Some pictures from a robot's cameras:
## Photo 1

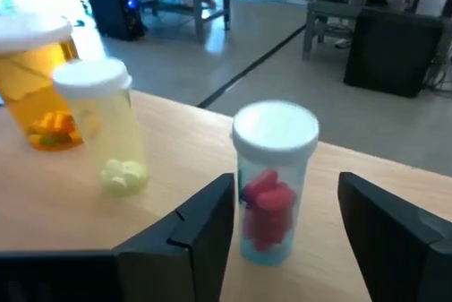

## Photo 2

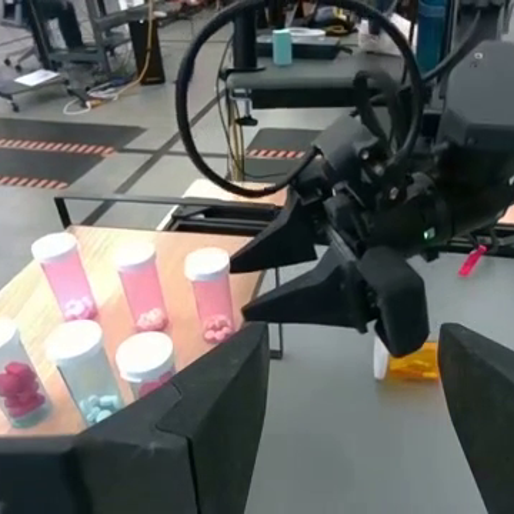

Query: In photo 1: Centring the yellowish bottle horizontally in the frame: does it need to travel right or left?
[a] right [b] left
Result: a
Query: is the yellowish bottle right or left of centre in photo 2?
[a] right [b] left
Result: a
